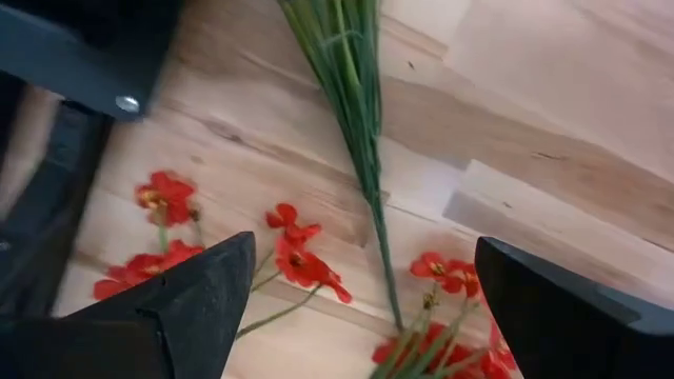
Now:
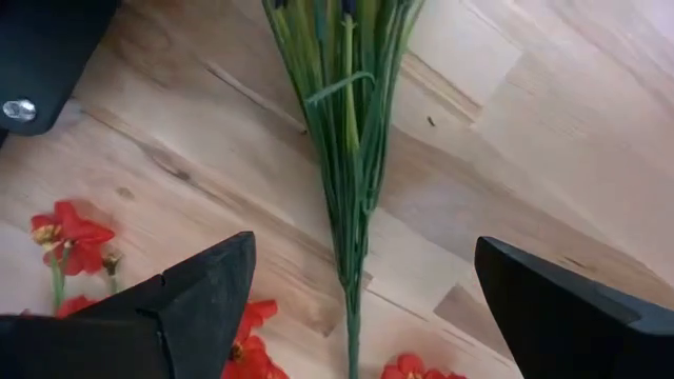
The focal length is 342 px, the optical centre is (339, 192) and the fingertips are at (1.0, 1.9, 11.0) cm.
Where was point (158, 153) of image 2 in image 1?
[215, 125]
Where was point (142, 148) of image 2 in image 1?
[204, 124]
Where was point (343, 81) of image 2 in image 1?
[339, 35]
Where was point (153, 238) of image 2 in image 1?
[221, 190]
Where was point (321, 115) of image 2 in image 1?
[327, 67]
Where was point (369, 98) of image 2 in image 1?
[360, 49]
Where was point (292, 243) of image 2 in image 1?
[325, 177]
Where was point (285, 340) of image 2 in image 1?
[331, 255]
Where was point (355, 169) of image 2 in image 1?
[359, 103]
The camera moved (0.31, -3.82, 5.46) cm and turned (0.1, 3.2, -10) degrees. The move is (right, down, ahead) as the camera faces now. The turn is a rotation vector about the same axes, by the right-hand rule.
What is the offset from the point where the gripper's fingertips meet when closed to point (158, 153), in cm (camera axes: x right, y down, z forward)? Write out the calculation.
In image 1: (215, 125)
Lens distortion: small
Without the rotation = (215, 125) rotated by (-0.1, -3.2, 10) degrees = (207, 102)
Shift in y = 102 − 153 = -51 px
Pixels from centre = 102 − 192 = -90 px
Depth = (focal length × move down − pixels from centre × move ahead) / shift = (342 × (-3.82) − (-90) × 5.46) / (-51) = (-1306.44 − (-491.4)) / (-51) = -815.04 / (-51) = 16.0 cm
Right of the camera = (x − centre x) × depth / focal length = (158 − 339) × 16.0 / 342 = -8.5 cm
Down from the camera = (y − centre y) × depth / focal length = (153 − 192) × 16.0 / 342 = -1.8 cm
From the fingertips = (right, down, depth) − fingertips = (-8.5, -1.8, 16.0) − (1.0, 1.9, 11.0) = (-9.5, -3.7, 5.0) cm
If I closed now, would that point be between the fingertips? no
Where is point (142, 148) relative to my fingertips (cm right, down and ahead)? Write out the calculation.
In image 1: (204, 124)
Lens distortion: small
Without the rotation = (204, 124) rotated by (-0.1, -3.2, 10) degrees = (196, 98)
Shift in x = 196 − 142 = 54 px
Pixels from centre = 196 − 339 = -143 px
Depth = (focal length × move right − pixels from centre × move ahead) / shift = (342 × 0.31 − (-143) × 5.46) / 54 = (106.02 − (-780.78)) / 54 = 886.8 / 54 = 16.4 cm
Right of the camera = (x − centre x) × depth / focal length = (142 − 339) × 16.4 / 342 = -9.4 cm
Down from the camera = (y − centre y) × depth / focal length = (148 − 192) × 16.4 / 342 = -2.1 cm
From the fingertips = (right, down, depth) − fingertips = (-9.4, -2.1, 16.4) − (1.0, 1.9, 11.0) = (-10.4, -4.0, 5.4) cm
If I closed now, would that point be between the fingertips? no
